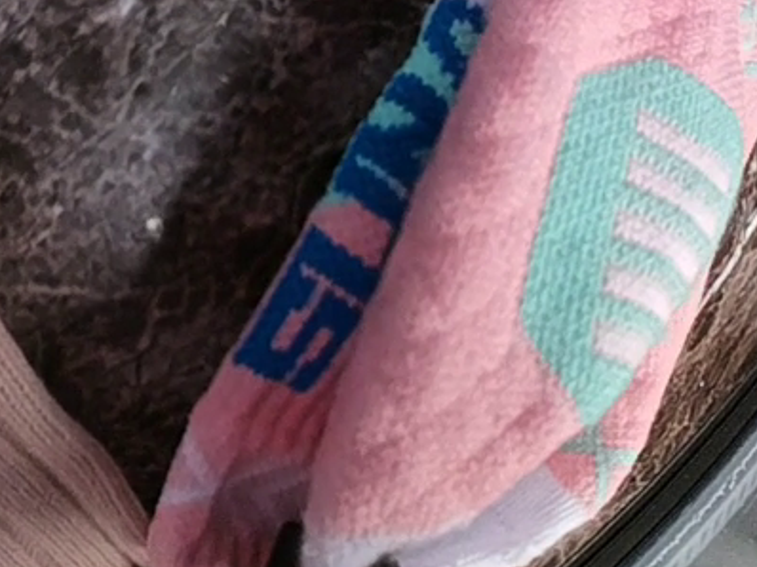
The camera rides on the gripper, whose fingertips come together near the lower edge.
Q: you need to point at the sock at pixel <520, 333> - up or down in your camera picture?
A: Up
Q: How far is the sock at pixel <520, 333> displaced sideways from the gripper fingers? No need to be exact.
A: Right by 20 millimetres
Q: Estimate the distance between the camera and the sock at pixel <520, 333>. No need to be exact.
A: 69 millimetres
